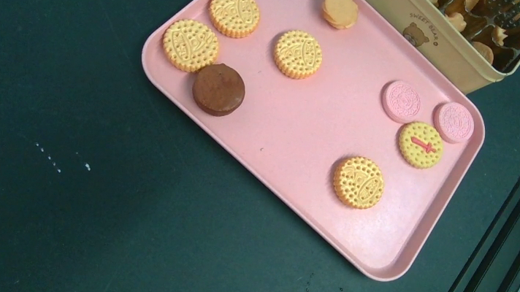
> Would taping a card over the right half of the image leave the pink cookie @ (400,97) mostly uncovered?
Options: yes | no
no
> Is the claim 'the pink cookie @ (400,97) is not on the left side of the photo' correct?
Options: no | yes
yes
